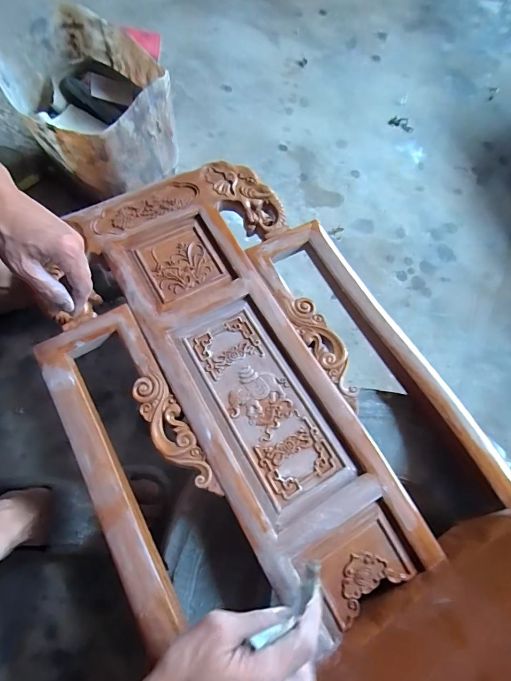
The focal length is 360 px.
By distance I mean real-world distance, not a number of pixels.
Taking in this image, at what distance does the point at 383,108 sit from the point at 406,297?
1.507ft

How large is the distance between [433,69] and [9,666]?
1.362 metres

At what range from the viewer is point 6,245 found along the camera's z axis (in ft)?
1.131

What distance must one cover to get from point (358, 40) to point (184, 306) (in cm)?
81.5

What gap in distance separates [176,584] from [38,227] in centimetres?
40.1

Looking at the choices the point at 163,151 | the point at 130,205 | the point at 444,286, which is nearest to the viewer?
the point at 130,205

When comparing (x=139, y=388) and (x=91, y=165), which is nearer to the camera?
(x=139, y=388)

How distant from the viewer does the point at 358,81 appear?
81.1cm

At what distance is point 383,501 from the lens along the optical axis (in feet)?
1.288

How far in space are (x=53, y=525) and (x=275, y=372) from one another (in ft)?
1.095

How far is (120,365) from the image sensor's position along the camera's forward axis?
598mm

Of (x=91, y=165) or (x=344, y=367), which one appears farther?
(x=91, y=165)

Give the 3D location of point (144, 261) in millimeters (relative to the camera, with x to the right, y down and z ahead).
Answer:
(-154, -110, 492)

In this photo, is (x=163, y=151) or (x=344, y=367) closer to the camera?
(x=344, y=367)

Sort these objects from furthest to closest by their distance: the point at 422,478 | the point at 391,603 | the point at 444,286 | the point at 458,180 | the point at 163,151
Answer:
the point at 458,180, the point at 444,286, the point at 163,151, the point at 422,478, the point at 391,603

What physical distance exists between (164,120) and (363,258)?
1.386 feet

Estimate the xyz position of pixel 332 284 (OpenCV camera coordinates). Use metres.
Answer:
(0.111, -0.081, 0.521)

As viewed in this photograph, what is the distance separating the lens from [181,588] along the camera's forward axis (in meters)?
0.383

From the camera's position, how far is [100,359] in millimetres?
590

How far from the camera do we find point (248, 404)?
42.9cm

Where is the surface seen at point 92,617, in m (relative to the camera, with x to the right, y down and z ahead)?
(-0.226, 0.383, 0.492)

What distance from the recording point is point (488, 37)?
87.8 centimetres

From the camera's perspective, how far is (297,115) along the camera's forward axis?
0.764m
